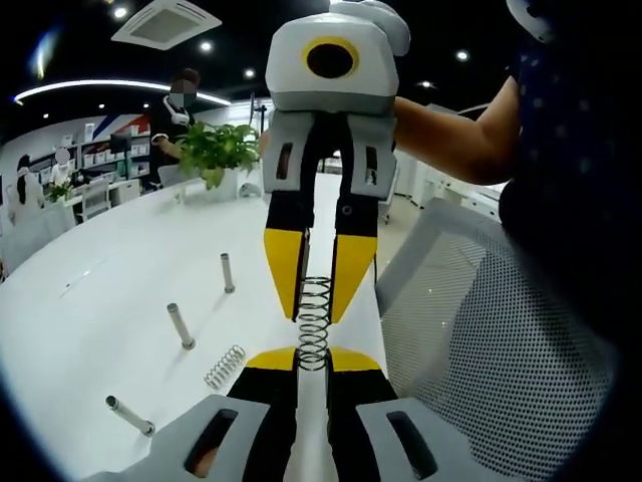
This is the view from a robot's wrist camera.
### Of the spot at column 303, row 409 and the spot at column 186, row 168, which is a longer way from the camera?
the spot at column 186, row 168

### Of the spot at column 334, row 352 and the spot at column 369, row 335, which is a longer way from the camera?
the spot at column 369, row 335

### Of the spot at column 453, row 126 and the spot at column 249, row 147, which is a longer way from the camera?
the spot at column 249, row 147

